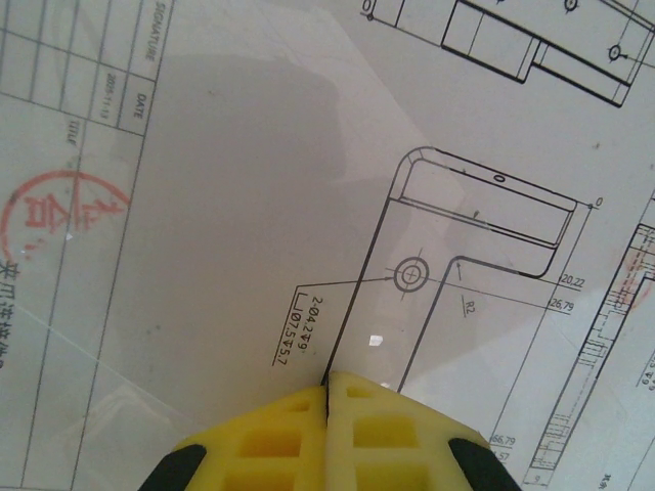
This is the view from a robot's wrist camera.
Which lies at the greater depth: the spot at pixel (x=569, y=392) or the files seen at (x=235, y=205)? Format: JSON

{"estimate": "spot at pixel (x=569, y=392)"}

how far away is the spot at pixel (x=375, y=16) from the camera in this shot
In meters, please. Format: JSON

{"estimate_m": 0.070}

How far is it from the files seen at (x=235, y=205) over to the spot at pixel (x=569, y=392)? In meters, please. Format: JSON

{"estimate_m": 0.097}

